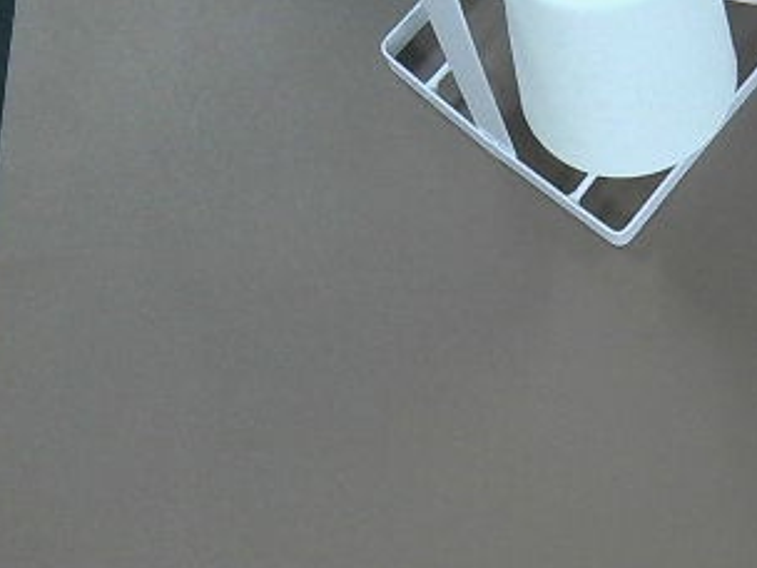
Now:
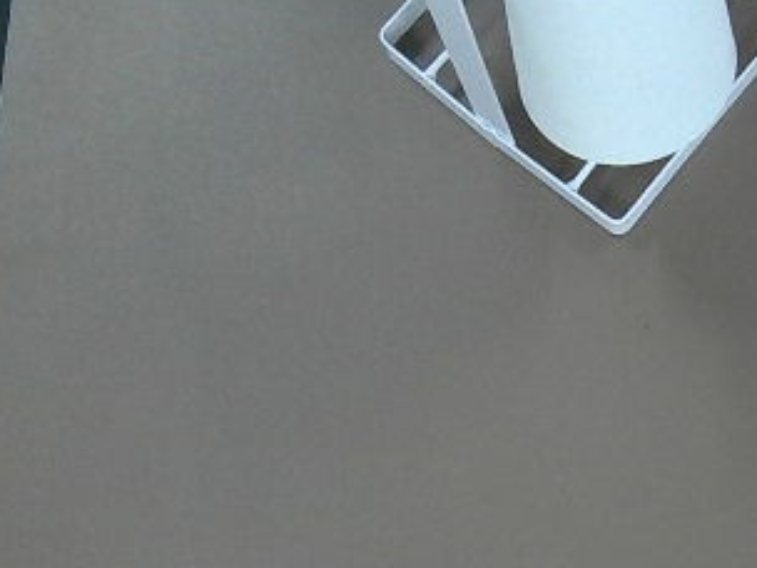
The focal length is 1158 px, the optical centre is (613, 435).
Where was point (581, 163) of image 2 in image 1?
[582, 175]
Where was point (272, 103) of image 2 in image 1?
[274, 115]
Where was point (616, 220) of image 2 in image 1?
[617, 232]
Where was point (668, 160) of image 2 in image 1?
[669, 172]
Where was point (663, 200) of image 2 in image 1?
[664, 212]
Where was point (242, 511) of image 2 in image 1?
[245, 523]
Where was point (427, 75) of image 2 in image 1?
[428, 87]
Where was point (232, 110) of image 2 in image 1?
[235, 122]
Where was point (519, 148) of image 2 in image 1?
[520, 160]
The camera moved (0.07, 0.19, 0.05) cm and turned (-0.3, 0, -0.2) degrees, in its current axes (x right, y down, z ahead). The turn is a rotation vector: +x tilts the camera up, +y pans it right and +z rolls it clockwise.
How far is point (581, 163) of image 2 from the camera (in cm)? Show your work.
In image 1: (582, 175)
Lens distortion: small
With the camera's turn undone = (582, 175) rotated by (0.3, 0, 0.2) degrees = (583, 169)
Shift in y = 169 - 163 = 6 px, too small to triangulate
Depth ≈ 47.7 cm
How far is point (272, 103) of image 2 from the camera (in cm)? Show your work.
In image 1: (274, 115)
Lens distortion: small
With the camera's turn undone = (274, 115) rotated by (0.3, 0, 0.2) degrees = (275, 107)
Shift in y = 107 - 103 = 4 px, too small to triangulate
Depth ≈ 49.0 cm
